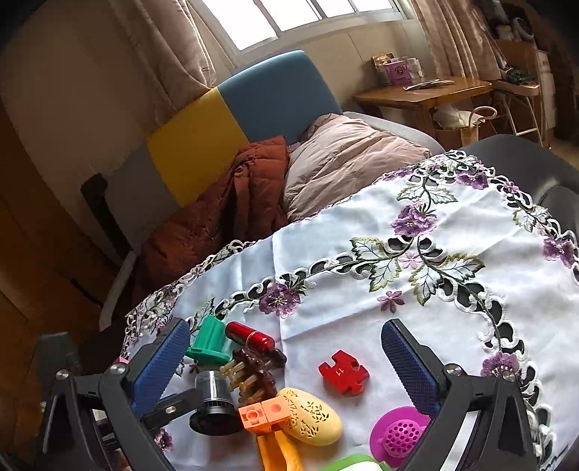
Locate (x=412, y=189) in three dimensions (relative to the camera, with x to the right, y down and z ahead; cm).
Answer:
(19.7, -7.7, 32.7)

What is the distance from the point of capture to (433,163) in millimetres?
352

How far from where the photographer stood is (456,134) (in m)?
0.65

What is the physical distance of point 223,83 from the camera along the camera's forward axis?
0.75 meters

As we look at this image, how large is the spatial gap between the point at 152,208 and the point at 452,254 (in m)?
1.02

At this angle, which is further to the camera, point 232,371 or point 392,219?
point 392,219

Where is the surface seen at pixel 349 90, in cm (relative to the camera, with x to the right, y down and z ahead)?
(30.7, -74.9, 98.5)

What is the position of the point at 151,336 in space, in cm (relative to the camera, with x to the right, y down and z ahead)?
(-26.4, 18.7, 34.9)

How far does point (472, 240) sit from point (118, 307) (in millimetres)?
1078

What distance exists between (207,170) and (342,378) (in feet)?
2.72

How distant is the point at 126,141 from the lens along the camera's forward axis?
0.90 meters

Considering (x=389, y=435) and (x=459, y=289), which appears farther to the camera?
(x=459, y=289)

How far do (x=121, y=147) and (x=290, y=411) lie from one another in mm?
1321

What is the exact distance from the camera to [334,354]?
194mm

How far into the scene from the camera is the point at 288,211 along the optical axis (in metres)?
0.57

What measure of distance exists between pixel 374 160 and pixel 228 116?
0.59 meters

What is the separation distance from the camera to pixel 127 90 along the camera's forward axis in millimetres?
766

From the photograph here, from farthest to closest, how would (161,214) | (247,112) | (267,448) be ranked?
(161,214) > (247,112) > (267,448)

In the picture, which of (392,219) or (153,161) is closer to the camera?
(392,219)

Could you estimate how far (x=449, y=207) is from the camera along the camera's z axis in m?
0.27

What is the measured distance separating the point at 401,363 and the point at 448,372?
0.086 feet

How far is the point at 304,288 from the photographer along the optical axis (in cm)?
28.8

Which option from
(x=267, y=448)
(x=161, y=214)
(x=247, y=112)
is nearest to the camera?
(x=267, y=448)
